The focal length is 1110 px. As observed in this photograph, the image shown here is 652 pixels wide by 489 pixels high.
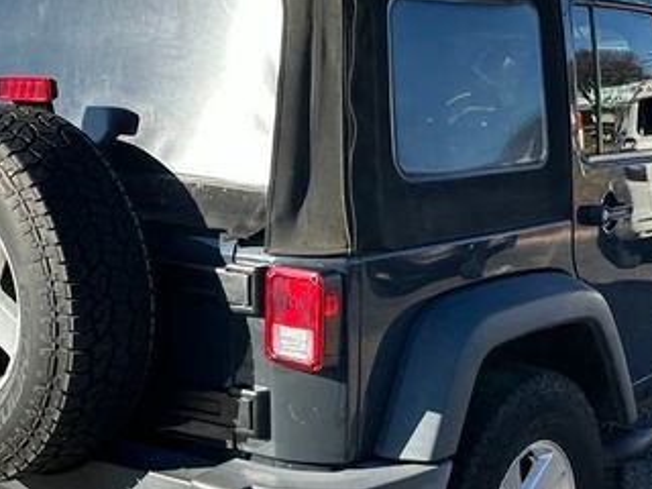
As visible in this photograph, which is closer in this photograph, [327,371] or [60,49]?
[327,371]

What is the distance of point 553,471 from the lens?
120 inches

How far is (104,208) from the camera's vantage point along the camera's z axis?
2528mm

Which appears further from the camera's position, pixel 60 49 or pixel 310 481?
pixel 60 49

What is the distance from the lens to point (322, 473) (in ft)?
8.38

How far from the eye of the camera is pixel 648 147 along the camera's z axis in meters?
3.70

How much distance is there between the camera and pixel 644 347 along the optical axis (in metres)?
3.72

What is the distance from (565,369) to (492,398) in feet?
1.81

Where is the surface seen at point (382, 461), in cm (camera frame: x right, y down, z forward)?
(13, 51, 260)

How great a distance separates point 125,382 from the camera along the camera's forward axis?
2556mm

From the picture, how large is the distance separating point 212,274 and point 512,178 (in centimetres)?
89

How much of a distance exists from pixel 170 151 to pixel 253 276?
1.48 ft

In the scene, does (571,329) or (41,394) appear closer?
(41,394)

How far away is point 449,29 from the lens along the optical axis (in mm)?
2867

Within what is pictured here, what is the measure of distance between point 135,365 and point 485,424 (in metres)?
0.88

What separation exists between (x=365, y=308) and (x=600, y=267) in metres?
1.12

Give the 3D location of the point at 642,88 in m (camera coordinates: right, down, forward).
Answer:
(1.06, -0.52, 3.70)

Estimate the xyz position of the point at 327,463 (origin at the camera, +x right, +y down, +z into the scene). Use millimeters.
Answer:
(3, 508, 2565)

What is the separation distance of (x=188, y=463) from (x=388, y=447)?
49cm

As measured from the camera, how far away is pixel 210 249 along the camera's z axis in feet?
8.83

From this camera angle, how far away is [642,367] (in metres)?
3.72
